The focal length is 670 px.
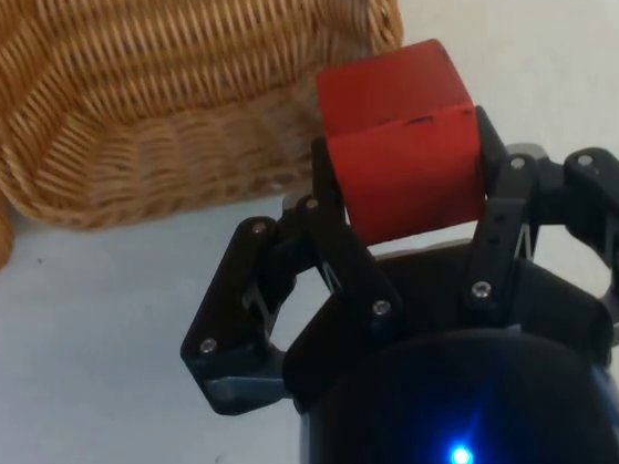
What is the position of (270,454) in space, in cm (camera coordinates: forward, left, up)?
(54.4, 3.1, -18.0)

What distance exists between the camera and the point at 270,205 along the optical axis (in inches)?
15.98

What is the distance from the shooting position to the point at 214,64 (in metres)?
0.34

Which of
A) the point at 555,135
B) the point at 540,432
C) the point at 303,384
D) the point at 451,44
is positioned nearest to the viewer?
the point at 540,432

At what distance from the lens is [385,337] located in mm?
135

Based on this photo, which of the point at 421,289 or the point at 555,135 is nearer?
the point at 421,289

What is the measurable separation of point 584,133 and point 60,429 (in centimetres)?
41.9

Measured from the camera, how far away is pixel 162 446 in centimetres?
52.9

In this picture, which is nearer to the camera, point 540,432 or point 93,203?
point 540,432

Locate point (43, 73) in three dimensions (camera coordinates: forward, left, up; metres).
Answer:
(0.326, 0.126, 0.075)

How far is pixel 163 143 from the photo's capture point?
1.139 feet

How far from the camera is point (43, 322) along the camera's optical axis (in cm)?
45.1

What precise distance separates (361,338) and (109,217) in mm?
220

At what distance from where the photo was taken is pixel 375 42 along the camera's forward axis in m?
0.29

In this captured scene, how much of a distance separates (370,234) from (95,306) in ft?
0.93

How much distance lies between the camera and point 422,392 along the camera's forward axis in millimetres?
111

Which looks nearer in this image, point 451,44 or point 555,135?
point 451,44

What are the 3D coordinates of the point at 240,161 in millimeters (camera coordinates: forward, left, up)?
(331, 34, 35)

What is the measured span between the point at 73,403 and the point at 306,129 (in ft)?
0.97

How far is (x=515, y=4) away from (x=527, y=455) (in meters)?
0.29

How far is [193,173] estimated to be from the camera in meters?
0.33

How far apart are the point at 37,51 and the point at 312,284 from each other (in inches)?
8.44

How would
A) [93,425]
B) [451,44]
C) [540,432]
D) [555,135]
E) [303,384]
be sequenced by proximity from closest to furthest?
[540,432] < [303,384] < [451,44] < [555,135] < [93,425]
